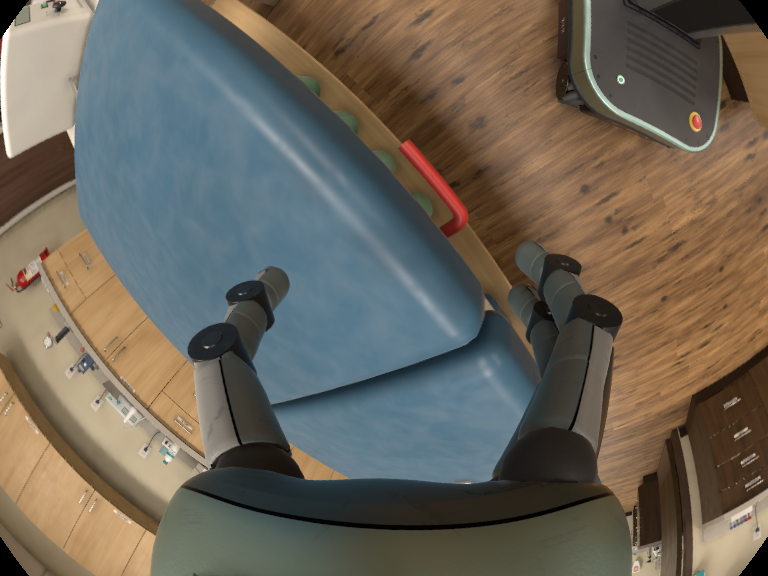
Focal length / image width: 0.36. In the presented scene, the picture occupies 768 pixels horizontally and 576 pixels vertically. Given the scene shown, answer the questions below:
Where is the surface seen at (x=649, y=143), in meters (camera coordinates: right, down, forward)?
(0.815, -0.444, 0.476)

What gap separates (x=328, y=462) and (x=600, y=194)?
43.66 inches

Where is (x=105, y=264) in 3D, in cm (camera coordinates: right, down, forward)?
(-177.6, -15.0, 111.0)

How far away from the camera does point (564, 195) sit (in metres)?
0.694

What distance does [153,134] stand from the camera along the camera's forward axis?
185 mm

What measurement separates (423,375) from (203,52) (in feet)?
1.219

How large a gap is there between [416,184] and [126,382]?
175.3cm

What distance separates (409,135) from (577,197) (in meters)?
0.560

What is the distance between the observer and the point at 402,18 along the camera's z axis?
523mm

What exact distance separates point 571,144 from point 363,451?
3.104 feet

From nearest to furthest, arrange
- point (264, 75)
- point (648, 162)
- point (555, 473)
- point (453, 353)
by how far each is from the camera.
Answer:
point (555, 473)
point (264, 75)
point (453, 353)
point (648, 162)

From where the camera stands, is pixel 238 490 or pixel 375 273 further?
pixel 375 273

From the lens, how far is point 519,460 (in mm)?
36

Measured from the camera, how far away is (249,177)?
187mm

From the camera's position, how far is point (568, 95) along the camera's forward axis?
456mm

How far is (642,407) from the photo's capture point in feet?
3.459

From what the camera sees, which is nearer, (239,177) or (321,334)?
(239,177)

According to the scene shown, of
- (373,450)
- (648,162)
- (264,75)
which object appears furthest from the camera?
(648,162)

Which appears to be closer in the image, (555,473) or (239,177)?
(555,473)

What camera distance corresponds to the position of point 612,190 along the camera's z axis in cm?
61.7

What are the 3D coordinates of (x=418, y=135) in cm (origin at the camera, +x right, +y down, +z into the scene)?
(10.4, -46.1, 74.1)

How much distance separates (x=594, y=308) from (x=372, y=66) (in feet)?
2.925

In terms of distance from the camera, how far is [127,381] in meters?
1.009
